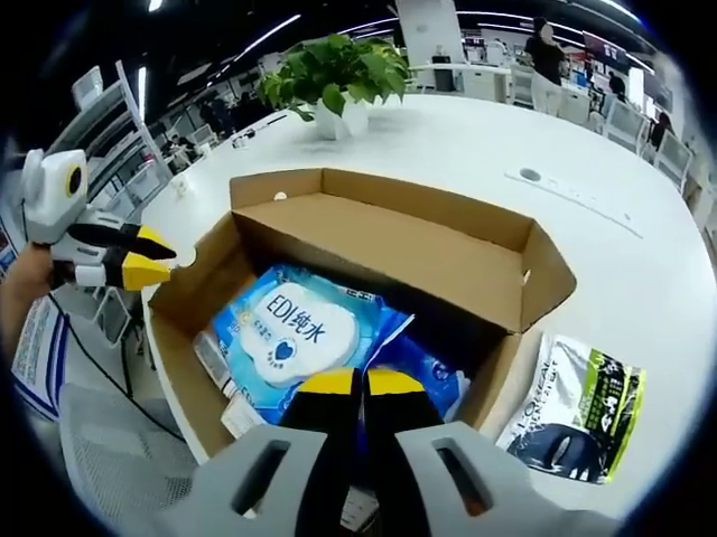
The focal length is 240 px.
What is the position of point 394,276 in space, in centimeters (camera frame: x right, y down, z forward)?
(2.0, 0.7, 13.4)

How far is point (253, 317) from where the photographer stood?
0.601 ft

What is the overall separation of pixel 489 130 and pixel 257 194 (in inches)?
21.01

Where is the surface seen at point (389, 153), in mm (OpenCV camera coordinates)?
(59, -222, 435)

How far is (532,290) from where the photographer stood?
0.382ft

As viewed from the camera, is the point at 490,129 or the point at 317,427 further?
the point at 490,129

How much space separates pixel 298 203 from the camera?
0.284 meters

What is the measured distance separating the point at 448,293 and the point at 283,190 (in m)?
0.259

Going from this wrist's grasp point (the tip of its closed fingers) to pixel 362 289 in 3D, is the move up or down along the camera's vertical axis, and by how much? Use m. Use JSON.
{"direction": "up", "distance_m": 0.038}

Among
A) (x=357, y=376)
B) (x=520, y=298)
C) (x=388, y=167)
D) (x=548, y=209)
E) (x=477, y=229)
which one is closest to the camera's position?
(x=357, y=376)

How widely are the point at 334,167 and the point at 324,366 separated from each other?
0.408m

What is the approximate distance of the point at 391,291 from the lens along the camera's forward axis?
14.2cm

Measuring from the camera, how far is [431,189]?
0.810 feet

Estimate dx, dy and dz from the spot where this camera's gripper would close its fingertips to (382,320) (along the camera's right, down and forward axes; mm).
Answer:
(2, -22, 11)

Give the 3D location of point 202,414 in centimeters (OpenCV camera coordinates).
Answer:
(-11.1, 10.6, 11.3)

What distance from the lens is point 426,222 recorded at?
0.835 ft

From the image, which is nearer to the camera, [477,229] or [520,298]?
[520,298]

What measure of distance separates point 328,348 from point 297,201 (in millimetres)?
210

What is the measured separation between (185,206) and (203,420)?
0.733 meters

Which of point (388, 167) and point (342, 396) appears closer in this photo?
point (342, 396)

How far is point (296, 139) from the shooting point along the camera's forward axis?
2.193 feet

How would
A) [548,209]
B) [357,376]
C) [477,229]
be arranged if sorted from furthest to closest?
[548,209] → [477,229] → [357,376]

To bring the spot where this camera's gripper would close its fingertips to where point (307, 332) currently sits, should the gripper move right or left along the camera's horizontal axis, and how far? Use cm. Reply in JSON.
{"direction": "left", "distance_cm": 4.6}

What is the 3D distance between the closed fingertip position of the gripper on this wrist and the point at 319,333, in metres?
0.043

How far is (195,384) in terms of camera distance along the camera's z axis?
14.5 cm

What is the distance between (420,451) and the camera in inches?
1.83

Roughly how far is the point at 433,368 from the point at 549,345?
0.419 feet
